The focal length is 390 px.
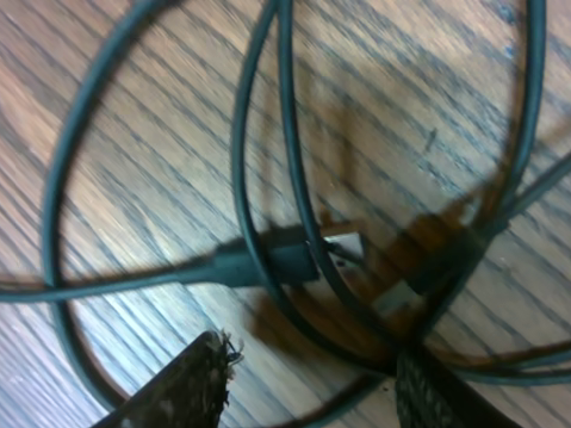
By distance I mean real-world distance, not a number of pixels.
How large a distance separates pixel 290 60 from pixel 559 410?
0.120 metres

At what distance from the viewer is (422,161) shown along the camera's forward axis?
9.9 centimetres

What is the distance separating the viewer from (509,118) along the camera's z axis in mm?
94

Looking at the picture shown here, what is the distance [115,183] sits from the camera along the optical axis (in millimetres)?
114

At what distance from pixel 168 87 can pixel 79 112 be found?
27 mm

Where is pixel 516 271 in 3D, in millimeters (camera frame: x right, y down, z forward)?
(62, 15, 98)

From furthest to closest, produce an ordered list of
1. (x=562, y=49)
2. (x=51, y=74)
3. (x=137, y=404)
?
(x=51, y=74), (x=562, y=49), (x=137, y=404)

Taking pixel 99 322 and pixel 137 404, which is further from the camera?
pixel 99 322

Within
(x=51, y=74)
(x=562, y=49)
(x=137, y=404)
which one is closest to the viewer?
(x=137, y=404)

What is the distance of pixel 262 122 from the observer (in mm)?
105

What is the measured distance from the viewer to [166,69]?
0.354ft

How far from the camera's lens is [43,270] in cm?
11.9

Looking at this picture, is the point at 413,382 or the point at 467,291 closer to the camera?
the point at 413,382

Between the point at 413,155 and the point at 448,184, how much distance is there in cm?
1.2

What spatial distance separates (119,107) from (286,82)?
0.048 m

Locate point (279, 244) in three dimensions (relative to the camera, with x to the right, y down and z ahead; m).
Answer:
(-0.001, 0.008, 0.104)

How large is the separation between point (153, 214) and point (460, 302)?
0.291 feet

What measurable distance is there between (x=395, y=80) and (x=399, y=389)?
3.01 inches

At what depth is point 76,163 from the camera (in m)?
0.115

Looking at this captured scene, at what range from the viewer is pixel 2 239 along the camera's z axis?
4.79 inches

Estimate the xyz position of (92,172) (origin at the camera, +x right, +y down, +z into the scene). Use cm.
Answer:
(-5.5, -1.2, 11.5)

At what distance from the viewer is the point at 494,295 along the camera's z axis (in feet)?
0.326
